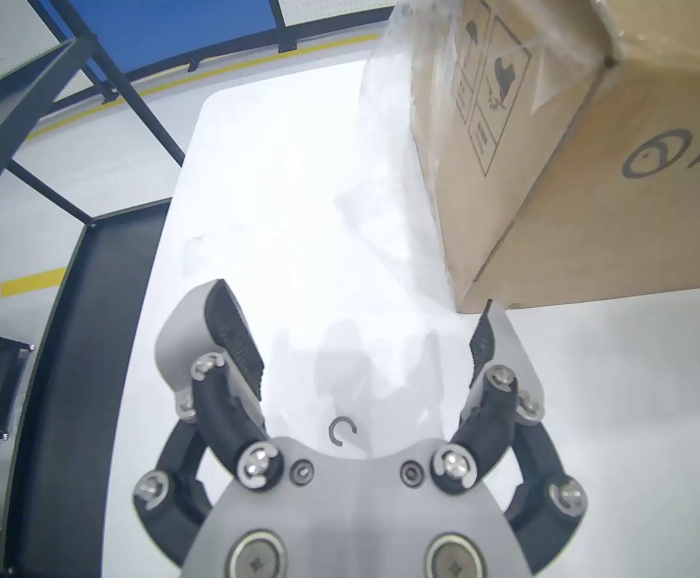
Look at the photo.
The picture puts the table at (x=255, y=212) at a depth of 0.266 metres.
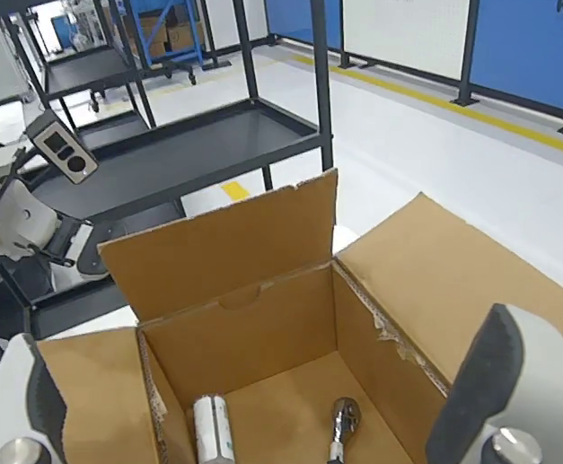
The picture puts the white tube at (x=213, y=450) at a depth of 0.421 metres.
